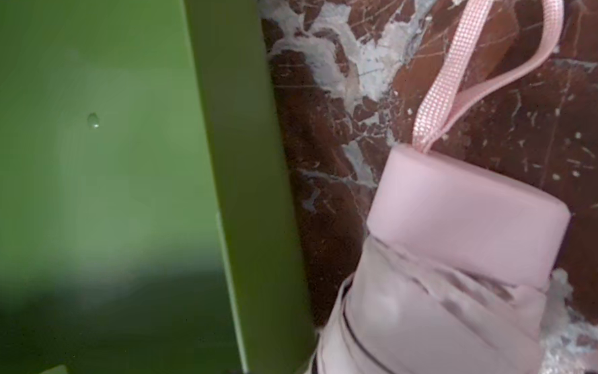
### From where this photo was taken, how far away is the spot at [561, 47]? (in mm) Tell me briefly.
Its depth is about 120 millimetres.

### what depth is the spot at [139, 22] at
(in mm) Tell me briefly.
Roughly 198 millimetres from the viewpoint.

### depth of the spot at [172, 359]
(in mm) Tell me briefly.
Depth: 198 millimetres.

### Find the distance between the spot at [562, 172] and the camera. (in mm) Tell me briefly.
Approximately 124 millimetres.

### Measure the spot at [192, 183] to the spot at [150, 29], straight line. (in mm) Tell me briefly.
It's about 60 millimetres.

